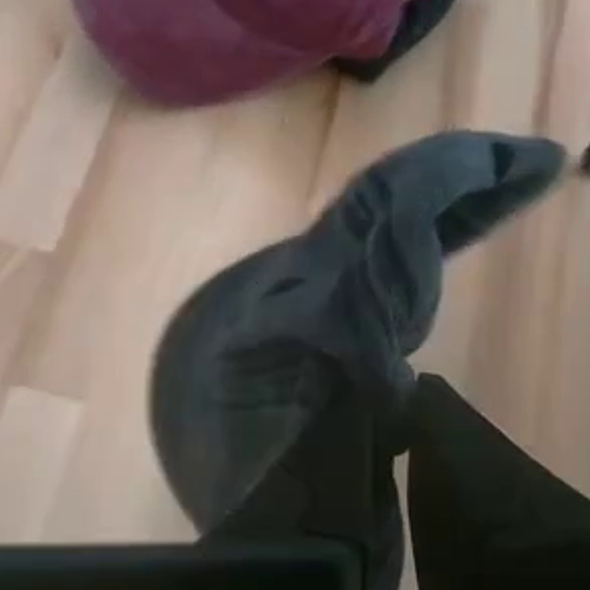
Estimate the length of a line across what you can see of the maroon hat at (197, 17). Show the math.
Physical span ~ 18.8 cm
Edges: (81, 17), (399, 17)
Apparent span = 399 - 81 = 318 px
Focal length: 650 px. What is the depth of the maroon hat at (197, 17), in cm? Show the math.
Depth = focal length * physical span / apparent span = 650 * 18.8 / 318 = 38.4 cm
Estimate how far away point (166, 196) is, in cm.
40.1
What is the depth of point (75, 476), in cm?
33.8
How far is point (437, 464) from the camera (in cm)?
7.6
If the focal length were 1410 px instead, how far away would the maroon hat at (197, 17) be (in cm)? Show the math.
Depth = focal length * physical span / apparent span = 1410 * 18.8 / 318 = 83.4 cm
